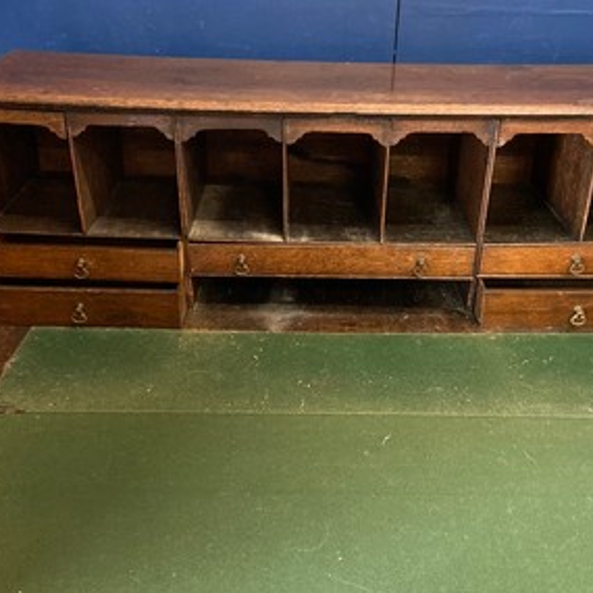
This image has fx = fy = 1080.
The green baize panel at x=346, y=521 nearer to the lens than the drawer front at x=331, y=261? Yes.
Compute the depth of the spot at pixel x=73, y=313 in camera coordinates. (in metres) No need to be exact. 1.15 metres.
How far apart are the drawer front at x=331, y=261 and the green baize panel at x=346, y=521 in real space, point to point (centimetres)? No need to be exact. 32 centimetres.
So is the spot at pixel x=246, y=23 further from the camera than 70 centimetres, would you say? Yes.
